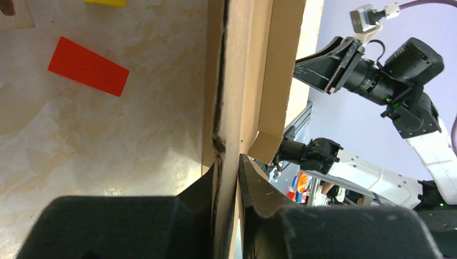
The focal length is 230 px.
Question: longest dimension the small red block seen at [76, 63]
[A] 1.7 cm
[B] 5.2 cm
[C] 3.0 cm
[D] 9.1 cm
Answer: B

Question: need width of the small red block seen at [76, 63]
[A] 2.3 cm
[B] 0.7 cm
[C] 1.3 cm
Answer: A

